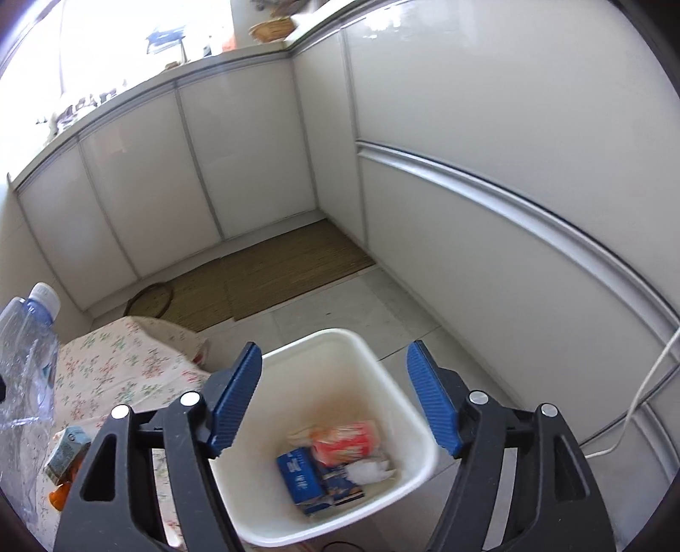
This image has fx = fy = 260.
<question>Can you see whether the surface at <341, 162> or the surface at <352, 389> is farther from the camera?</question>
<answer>The surface at <341, 162></answer>
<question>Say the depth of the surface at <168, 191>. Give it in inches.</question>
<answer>Around 29.2 inches</answer>
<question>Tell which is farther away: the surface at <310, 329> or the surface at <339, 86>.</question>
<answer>The surface at <310, 329></answer>
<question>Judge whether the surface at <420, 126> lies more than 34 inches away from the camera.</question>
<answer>No</answer>
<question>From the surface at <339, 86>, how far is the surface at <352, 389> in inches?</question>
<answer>Around 25.7 inches</answer>
